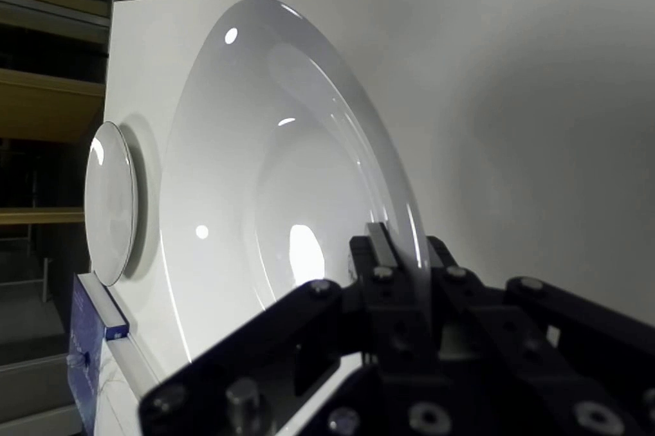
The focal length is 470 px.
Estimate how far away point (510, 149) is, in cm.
24.0
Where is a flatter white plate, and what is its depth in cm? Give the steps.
Position in the image: (109, 174)
Endpoints: (110, 122), (110, 284)
Apparent size = 284 - 122 = 162 px
Physical size ≈ 22.6 cm
Depth = focal length × physical size / apparent size = 470 × 22.6 / 162 = 65.6 cm
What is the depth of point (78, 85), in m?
2.553
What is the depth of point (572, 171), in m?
0.218
